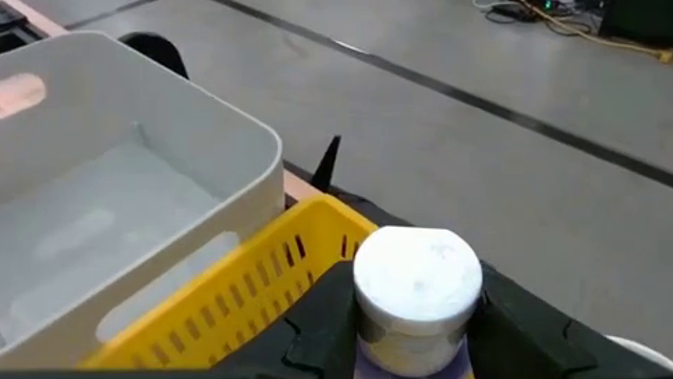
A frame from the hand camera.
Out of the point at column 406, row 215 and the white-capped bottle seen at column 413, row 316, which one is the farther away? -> point at column 406, row 215
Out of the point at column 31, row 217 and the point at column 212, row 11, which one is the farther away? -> point at column 212, row 11
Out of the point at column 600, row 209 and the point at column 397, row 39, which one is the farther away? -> point at column 397, row 39
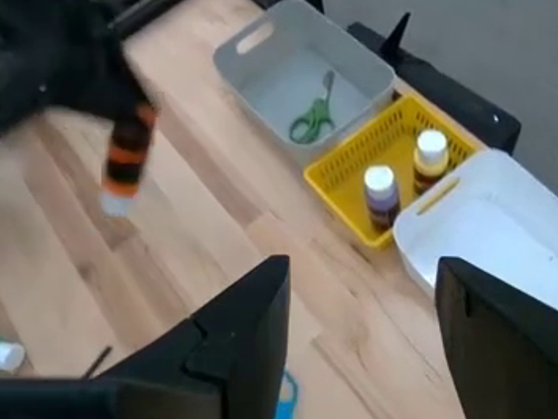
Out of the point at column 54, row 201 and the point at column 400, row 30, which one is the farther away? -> point at column 400, row 30
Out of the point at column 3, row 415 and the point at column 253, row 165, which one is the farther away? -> point at column 253, row 165
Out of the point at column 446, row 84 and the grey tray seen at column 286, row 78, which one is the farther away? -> point at column 446, row 84
